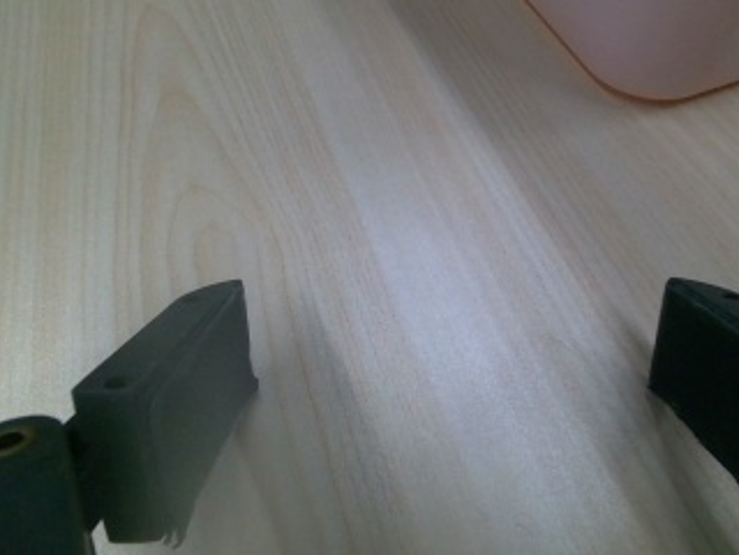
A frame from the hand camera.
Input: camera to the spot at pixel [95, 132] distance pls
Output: It's 15.8 cm away.
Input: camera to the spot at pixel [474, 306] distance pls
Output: It's 12.7 cm away.
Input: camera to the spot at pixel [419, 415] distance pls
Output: It's 11.2 cm away.
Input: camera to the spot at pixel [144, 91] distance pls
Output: It's 16.6 cm away.
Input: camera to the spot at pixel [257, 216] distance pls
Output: It's 14.1 cm away.
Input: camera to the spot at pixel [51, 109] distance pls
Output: It's 16.4 cm away.
